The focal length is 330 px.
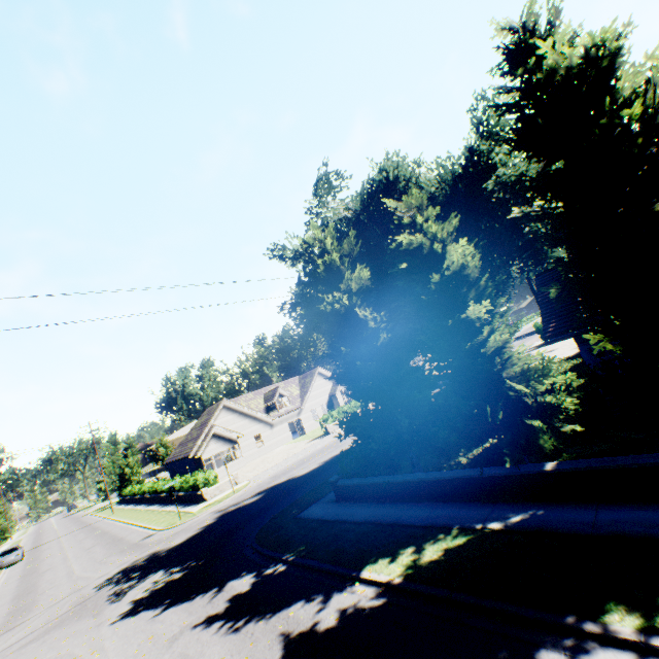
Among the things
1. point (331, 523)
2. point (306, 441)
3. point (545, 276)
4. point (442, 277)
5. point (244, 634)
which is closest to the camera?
point (244, 634)

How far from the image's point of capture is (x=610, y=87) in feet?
22.3

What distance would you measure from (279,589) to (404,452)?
225 inches

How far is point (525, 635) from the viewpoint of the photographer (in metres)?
4.88

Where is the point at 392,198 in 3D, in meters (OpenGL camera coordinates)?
(2.87, 5.95, -14.92)

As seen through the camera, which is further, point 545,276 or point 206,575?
point 545,276

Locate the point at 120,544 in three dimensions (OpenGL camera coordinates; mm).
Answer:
(-14189, -14609, -22422)

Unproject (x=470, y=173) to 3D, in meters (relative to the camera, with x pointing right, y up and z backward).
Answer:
(5.70, 6.33, -13.37)

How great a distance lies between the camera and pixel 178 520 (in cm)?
2186

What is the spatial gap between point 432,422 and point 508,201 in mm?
8538

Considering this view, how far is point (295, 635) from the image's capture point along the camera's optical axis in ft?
22.4

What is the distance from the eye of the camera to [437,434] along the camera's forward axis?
1090 cm

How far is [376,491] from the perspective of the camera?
464 inches

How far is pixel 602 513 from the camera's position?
656cm

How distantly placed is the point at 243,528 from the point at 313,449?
13.6 metres

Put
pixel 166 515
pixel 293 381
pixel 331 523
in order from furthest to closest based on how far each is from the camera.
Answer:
1. pixel 293 381
2. pixel 166 515
3. pixel 331 523

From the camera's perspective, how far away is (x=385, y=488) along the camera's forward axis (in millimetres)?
11445

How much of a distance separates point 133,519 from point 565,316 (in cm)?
3677

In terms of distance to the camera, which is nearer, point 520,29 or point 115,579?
point 520,29

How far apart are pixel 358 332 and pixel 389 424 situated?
3.64 meters

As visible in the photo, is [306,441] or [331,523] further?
[306,441]

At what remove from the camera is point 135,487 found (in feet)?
151

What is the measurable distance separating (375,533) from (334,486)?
4136 mm
